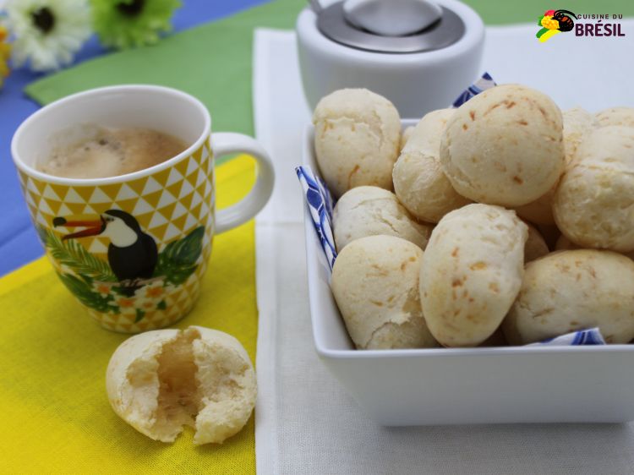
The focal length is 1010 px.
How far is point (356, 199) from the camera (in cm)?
41.0
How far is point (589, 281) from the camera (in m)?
0.354
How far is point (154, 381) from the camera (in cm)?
40.6
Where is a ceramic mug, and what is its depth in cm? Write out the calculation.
Pixel: (135, 210)
Opposite edges: (130, 85), (138, 331)
Span in the image = sqrt((138 - 130)^2 + (331 - 85)^2) = 246 px
True span ≈ 10.4 cm
Distance from the camera = focal length * true span / span in the image = 1010 * 10.4 / 246 = 42.7 cm
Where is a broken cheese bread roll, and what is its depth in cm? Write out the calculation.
Pixel: (182, 384)
Opposite edges: (106, 377), (256, 390)
Span in the image = sqrt((256 - 106)^2 + (390 - 377)^2) = 151 px
True span ≈ 6.1 cm
Distance from the camera = focal length * true span / span in the image = 1010 * 6.1 / 151 = 40.8 cm
